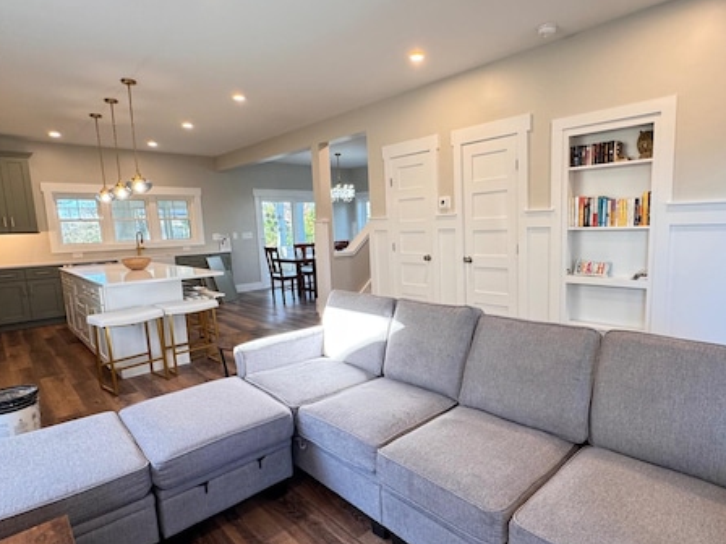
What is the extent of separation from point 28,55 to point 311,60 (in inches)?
86.4

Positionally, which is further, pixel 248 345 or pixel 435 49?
pixel 435 49

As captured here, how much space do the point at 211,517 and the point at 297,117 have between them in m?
4.81

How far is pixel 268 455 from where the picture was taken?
2.11 metres

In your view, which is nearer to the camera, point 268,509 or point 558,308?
point 268,509

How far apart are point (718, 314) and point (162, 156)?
27.6ft

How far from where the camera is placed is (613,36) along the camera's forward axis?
298 centimetres

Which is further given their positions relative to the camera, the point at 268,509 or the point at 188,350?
the point at 188,350

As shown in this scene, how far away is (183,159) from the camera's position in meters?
8.35

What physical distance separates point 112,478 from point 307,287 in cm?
661

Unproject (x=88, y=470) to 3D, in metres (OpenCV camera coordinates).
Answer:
(-1.00, 0.74, 1.72)

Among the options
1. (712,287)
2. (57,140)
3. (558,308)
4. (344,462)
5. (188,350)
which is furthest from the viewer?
(57,140)

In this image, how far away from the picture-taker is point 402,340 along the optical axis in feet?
7.74

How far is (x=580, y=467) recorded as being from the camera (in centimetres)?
142

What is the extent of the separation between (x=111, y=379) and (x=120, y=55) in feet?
9.10

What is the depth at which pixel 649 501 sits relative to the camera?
121cm

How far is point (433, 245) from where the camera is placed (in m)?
4.46

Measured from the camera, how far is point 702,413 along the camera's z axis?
4.28ft

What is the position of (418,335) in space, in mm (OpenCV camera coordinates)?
(322, 352, 2286)

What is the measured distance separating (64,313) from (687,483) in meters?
7.73

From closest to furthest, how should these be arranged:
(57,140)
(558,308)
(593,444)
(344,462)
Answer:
(593,444) < (344,462) < (558,308) < (57,140)

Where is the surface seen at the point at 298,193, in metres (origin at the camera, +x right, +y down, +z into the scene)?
(-1.33, -1.75, 9.78)

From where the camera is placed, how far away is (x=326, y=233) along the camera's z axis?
573 centimetres
